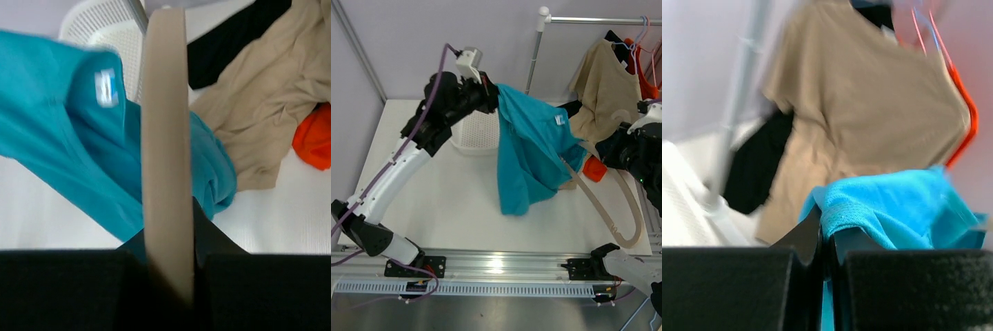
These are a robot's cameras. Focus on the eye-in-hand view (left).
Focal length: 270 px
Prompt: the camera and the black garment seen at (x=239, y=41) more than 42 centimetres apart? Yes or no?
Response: Yes.

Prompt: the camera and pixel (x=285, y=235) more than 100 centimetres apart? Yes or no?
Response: No.

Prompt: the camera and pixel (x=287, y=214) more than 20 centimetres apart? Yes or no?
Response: Yes.

